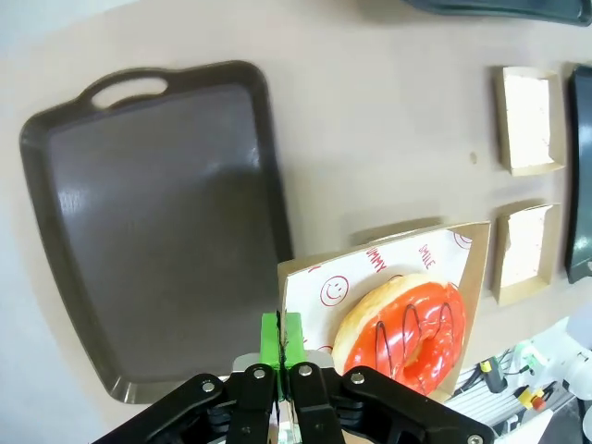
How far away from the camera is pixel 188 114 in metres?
0.326

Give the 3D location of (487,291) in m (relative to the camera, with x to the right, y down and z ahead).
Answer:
(0.309, 0.098, 0.455)

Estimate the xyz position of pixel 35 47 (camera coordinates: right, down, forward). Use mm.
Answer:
(-299, -214, 270)

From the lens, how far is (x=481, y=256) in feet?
0.614

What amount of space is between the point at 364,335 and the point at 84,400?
47.6 cm

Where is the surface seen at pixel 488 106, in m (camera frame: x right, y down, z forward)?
(0.268, -0.164, 0.377)

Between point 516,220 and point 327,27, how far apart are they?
1.251 feet

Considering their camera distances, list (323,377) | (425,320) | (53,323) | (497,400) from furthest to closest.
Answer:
(497,400) > (53,323) > (425,320) > (323,377)

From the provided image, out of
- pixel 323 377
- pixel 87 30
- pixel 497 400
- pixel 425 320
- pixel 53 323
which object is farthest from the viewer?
pixel 497 400

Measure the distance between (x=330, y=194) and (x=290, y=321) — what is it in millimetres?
256

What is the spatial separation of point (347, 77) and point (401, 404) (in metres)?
0.343

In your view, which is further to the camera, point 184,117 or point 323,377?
point 184,117

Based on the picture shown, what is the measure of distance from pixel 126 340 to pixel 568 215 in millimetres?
730

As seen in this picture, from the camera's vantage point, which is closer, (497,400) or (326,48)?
(326,48)

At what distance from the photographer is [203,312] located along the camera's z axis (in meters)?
0.384

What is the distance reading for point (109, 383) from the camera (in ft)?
1.267

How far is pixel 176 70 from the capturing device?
29.5 centimetres

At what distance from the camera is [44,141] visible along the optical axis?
11.89 inches

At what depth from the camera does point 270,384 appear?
9.8 cm

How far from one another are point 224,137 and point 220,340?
9.61 inches

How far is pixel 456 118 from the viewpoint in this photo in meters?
0.376

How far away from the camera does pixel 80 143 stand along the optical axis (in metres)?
0.312
